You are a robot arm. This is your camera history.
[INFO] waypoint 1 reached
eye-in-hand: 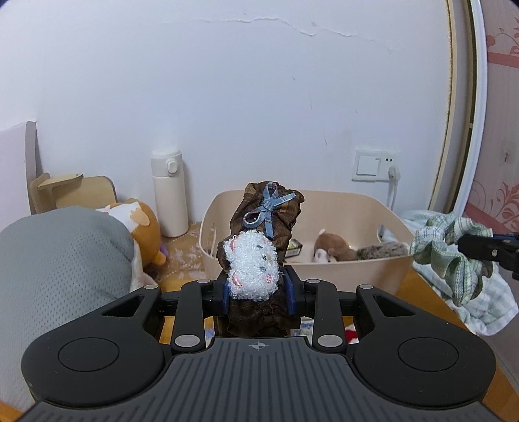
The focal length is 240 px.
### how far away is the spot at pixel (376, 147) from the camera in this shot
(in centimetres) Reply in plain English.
The spot at pixel (376, 147) sits about 58.3 centimetres away.

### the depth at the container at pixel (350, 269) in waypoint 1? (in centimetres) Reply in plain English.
25.5 centimetres.

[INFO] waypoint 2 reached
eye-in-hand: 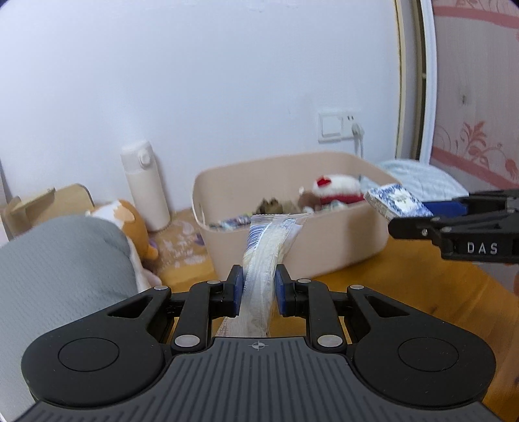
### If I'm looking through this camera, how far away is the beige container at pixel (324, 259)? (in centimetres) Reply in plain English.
Roughly 31.2 centimetres.

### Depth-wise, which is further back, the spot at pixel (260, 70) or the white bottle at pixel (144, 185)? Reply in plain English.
Probably the spot at pixel (260, 70).

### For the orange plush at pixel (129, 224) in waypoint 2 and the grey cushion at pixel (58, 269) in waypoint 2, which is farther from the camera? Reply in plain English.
The orange plush, by depth.

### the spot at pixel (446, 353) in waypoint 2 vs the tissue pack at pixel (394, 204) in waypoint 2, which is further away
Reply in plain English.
I'd go with the tissue pack at pixel (394, 204) in waypoint 2.

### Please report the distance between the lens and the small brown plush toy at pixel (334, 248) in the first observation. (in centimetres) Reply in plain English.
It's 36.7 centimetres away.

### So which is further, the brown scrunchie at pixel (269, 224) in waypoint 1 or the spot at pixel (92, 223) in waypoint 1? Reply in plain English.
The spot at pixel (92, 223) in waypoint 1, by depth.

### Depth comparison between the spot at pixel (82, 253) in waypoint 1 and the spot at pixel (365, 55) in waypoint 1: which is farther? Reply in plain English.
The spot at pixel (365, 55) in waypoint 1 is farther.

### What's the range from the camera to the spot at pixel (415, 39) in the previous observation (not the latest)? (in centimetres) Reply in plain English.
The spot at pixel (415, 39) in the previous observation (not the latest) sits about 45.1 centimetres away.

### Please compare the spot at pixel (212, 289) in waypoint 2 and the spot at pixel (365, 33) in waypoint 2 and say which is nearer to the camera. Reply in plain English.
The spot at pixel (212, 289) in waypoint 2 is closest.

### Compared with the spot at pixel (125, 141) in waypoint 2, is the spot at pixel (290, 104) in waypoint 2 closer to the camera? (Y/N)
N

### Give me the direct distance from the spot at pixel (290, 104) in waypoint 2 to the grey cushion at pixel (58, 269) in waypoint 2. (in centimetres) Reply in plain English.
Close to 56.6 centimetres.

